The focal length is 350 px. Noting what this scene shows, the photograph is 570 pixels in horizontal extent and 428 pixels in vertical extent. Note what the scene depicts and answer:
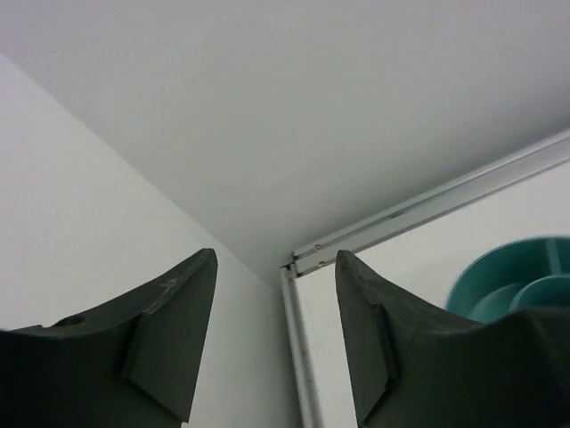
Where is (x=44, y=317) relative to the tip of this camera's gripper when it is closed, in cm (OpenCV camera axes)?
(-15.8, 5.0, 8.2)

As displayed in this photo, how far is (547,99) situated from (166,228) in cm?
46.6

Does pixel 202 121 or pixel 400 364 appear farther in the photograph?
pixel 202 121

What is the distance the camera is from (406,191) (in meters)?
0.473

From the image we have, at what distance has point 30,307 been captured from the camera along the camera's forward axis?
0.745 ft

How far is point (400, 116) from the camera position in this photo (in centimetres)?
39.5

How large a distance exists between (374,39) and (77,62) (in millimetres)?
277

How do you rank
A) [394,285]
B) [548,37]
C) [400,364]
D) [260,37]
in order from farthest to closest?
[548,37] > [260,37] > [394,285] > [400,364]

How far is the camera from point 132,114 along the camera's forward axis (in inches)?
13.95

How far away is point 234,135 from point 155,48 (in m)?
0.115

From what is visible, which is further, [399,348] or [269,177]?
[269,177]

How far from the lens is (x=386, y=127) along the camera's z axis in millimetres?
403

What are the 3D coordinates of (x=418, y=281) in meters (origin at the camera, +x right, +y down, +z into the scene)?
(0.142, 0.068, 0.377)

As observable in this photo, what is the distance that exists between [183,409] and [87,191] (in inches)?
10.83

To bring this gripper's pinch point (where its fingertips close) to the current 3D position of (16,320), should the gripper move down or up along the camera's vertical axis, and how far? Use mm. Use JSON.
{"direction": "down", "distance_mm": 48}

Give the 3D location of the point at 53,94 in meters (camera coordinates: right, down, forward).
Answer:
(-0.223, -0.118, 0.328)

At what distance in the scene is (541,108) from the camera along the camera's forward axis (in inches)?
16.01

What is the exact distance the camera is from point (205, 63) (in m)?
0.329

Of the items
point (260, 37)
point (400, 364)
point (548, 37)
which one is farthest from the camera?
point (548, 37)

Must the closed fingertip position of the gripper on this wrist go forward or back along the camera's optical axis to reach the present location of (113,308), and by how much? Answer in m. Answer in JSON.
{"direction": "back", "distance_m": 0.065}

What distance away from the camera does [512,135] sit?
0.429m

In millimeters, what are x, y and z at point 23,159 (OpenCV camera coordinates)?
(-208, -47, 271)

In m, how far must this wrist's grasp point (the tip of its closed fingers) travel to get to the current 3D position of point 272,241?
0.364

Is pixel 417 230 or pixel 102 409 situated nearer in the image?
pixel 102 409

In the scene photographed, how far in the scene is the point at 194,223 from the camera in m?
0.463

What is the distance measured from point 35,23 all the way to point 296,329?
40.1 centimetres

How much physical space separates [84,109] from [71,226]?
131 mm
